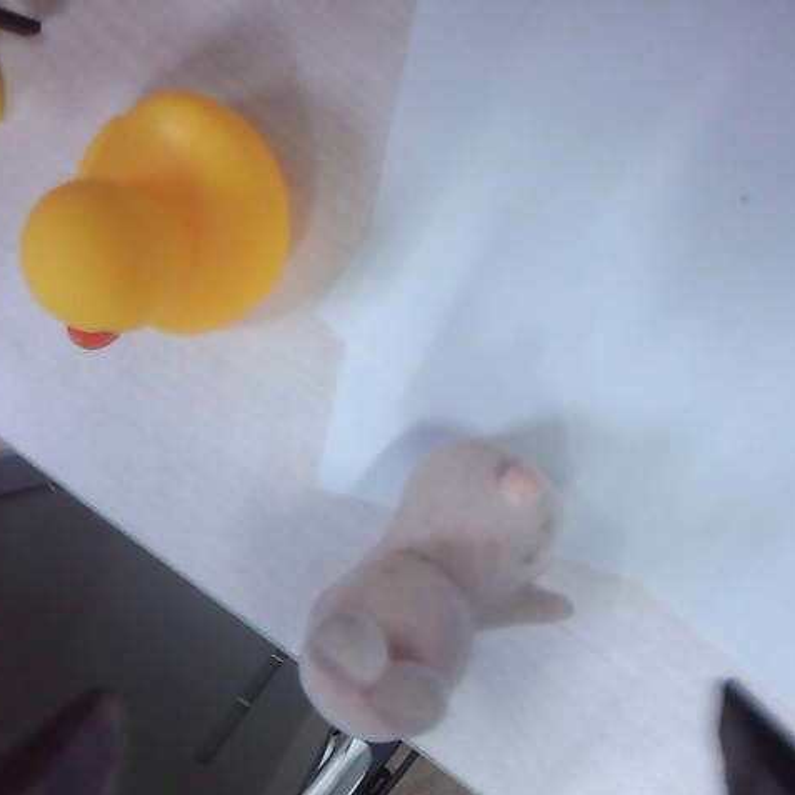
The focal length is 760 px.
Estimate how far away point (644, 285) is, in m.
0.16
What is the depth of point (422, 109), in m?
0.16
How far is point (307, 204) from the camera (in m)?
0.17
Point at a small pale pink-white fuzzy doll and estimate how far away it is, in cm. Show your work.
Position in the image: (462, 550)
Endpoints: (307, 691), (550, 493)
Size in pixels = √((550 − 307)² + (691 − 493)²) = 313 px
Real size ≈ 5.6 cm
Distance = focal length × real size ÷ size in pixels = 760 × 5.6 ÷ 313 = 13.6 cm
